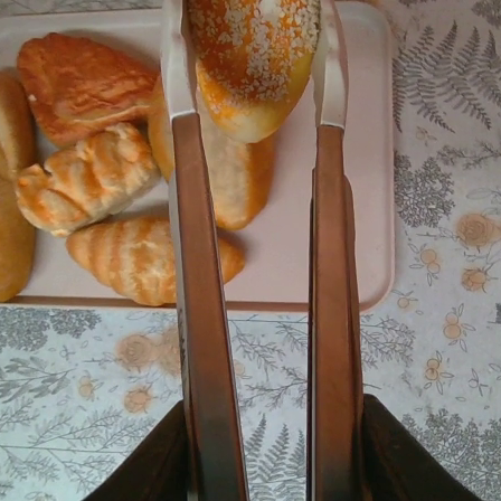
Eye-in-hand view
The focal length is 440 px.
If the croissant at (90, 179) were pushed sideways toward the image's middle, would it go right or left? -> right
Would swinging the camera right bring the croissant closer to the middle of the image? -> no
